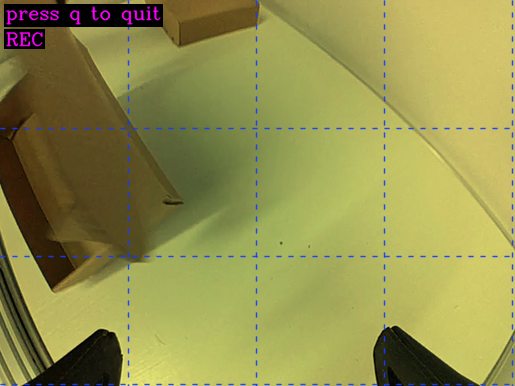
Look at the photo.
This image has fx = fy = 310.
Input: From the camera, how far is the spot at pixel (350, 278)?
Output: 40.9 centimeters
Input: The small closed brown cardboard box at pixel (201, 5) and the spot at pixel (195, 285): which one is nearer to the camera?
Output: the spot at pixel (195, 285)
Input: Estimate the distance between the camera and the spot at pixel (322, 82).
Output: 57.2 centimeters
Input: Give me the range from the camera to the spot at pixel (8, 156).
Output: 34.1 centimeters
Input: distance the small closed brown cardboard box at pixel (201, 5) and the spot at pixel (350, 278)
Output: 57.9 centimeters
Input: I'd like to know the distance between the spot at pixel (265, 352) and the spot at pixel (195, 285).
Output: 12.4 centimeters
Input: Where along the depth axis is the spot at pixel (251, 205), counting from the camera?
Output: 44.2 centimeters
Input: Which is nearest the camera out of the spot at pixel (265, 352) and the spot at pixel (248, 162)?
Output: the spot at pixel (265, 352)
